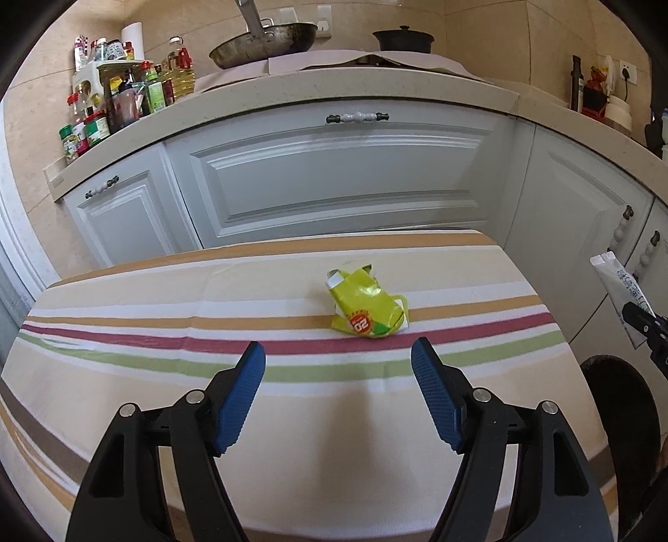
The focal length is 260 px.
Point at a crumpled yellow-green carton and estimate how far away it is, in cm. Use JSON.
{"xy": [366, 306], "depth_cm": 15.3}
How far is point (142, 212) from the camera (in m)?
0.453
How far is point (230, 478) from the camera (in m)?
0.098
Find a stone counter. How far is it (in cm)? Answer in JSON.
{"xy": [317, 89], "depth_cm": 36.1}
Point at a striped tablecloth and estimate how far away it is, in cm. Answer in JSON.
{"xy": [166, 316], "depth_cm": 18.6}
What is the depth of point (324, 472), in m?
0.103
